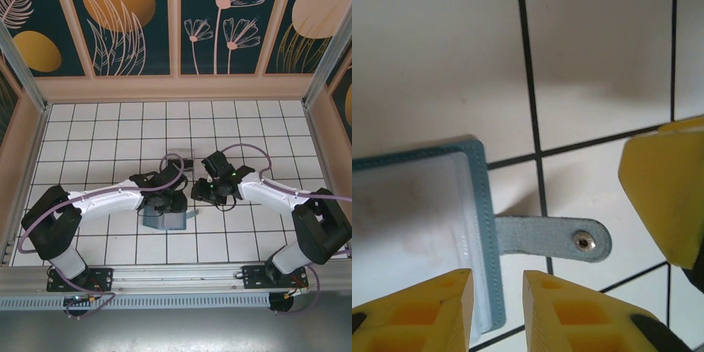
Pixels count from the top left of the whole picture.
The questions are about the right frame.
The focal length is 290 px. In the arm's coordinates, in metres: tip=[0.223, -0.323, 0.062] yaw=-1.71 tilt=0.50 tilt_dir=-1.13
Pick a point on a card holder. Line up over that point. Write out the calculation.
Card holder: pixel (385, 221)
Spot straight below the gripper: (457, 234)
Gap right in the picture: about -0.030 m
Gap up in the picture: about 0.011 m
Picture right, in the arm's axes = (cos(yaw), sin(yaw)) = (cos(-1.71), sin(-1.71)) = (-0.139, -0.990)
Picture up, in the arm's axes = (-sin(yaw), cos(yaw)) = (0.990, -0.139)
Move = gap right * picture right + gap up * picture up = -0.030 * (-0.139, -0.990) + 0.011 * (0.990, -0.139) = (0.015, 0.028) m
Goal = tip + move = (0.223, -0.323) + (0.015, 0.028) = (0.238, -0.295) m
Distance to move = sqrt(0.015^2 + 0.028^2) = 0.032 m
Lined up before the move (within 0.02 m)? 0.032 >= 0.02, so no
